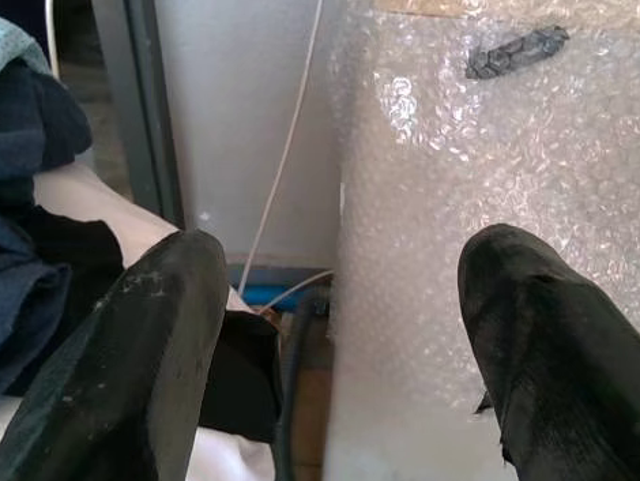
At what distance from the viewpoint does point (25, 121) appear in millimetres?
347

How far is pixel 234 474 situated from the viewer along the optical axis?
0.320 m

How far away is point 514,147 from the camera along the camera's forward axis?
0.333 m

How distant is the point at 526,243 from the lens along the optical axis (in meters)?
0.093

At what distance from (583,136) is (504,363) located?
27.9 centimetres

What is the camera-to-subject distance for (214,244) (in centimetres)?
9.9

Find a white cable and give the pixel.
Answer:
[293, 128]

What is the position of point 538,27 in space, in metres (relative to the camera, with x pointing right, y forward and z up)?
(0.119, 0.300, 0.116)

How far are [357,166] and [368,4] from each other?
104 millimetres

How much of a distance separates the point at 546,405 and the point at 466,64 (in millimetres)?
278

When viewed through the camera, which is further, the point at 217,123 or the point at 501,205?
the point at 217,123

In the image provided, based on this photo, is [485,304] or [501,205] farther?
[501,205]

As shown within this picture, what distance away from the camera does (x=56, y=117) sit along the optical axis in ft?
1.314

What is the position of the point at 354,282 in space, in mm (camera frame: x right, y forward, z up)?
(26, 429, -32)

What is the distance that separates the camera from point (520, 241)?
9.3 centimetres

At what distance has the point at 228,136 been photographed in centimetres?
100.2

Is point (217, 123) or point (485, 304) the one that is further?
point (217, 123)

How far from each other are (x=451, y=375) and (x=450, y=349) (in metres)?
0.031
